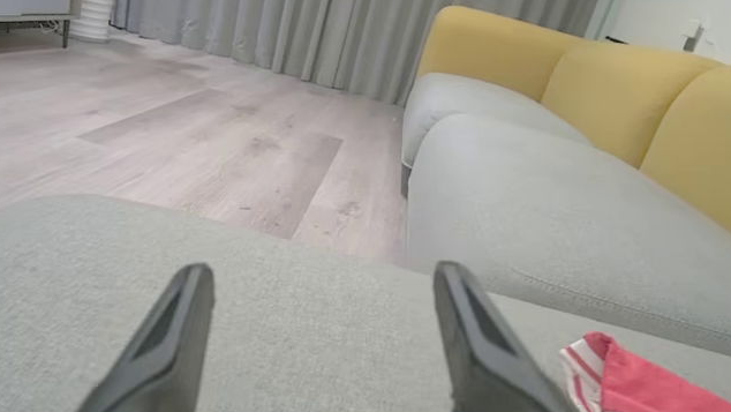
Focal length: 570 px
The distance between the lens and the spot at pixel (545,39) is 273.5 centimetres.
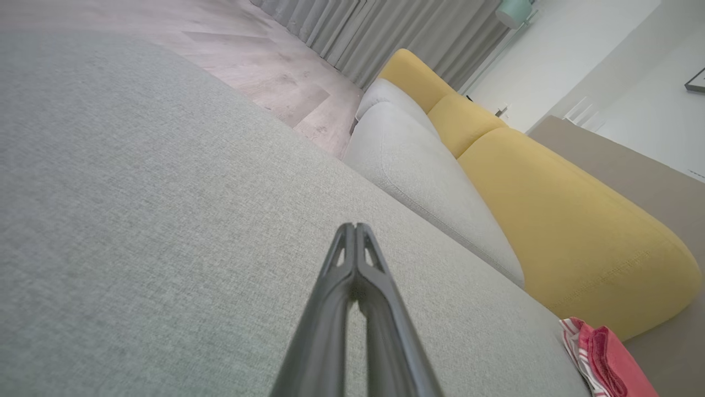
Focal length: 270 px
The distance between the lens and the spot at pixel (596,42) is 158.6 centimetres.
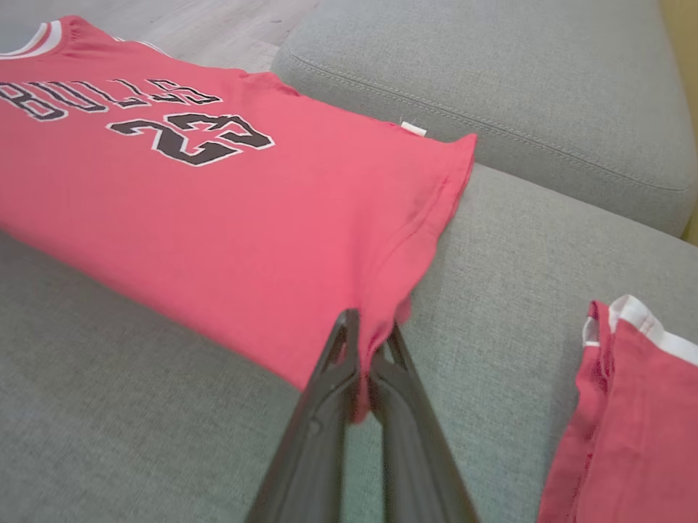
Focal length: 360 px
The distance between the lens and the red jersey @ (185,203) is 18.8 centimetres.
